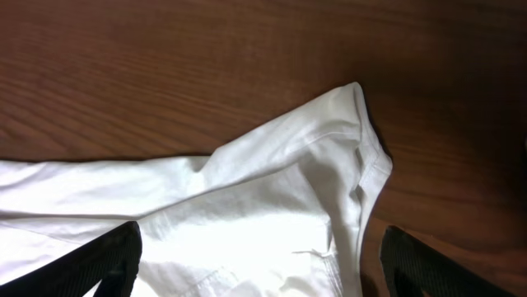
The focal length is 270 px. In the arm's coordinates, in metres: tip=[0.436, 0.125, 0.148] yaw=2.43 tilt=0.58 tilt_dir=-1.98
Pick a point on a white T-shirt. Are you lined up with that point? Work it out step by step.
White T-shirt: pixel (248, 213)
Spot straight below the gripper: (292, 208)
Gap right in the picture ≈ -0.042 m
Gap up in the picture ≈ -0.007 m
Picture right, in the arm's axes = (cos(yaw), sin(yaw)) = (cos(2.43), sin(2.43)) = (-0.757, 0.653)
Picture up, in the arm's axes = (-sin(yaw), cos(yaw)) = (-0.653, -0.757)
Move = gap right × picture right + gap up × picture up = -0.042 × (-0.757, 0.653) + (-0.007) × (-0.653, -0.757) = (0.036, -0.022) m
Target = tip + move = (0.436, 0.125) + (0.036, -0.022) = (0.472, 0.103) m
Length of the move = √(0.036² + (-0.022)²) = 0.042 m
Lined up (within 0.02 m)? 0.042 ≥ 0.02, so no
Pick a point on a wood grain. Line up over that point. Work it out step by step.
Wood grain: pixel (140, 79)
Spot straight below the gripper: (292, 208)
Gap right in the picture ≈ -0.166 m
Gap up in the picture ≈ 0.131 m
Picture right, in the arm's axes = (cos(yaw), sin(yaw)) = (cos(2.43), sin(2.43)) = (-0.757, 0.653)
Picture up, in the arm's axes = (-sin(yaw), cos(yaw)) = (-0.653, -0.757)
Move = gap right × picture right + gap up × picture up = -0.166 × (-0.757, 0.653) + 0.131 × (-0.653, -0.757) = (0.040, -0.208) m
Target = tip + move = (0.436, 0.125) + (0.040, -0.208) = (0.476, -0.083) m
Length of the move = √(0.040² + (-0.208)²) = 0.212 m
Lined up before the move (within 0.02 m)? 0.212 ≥ 0.02, so no
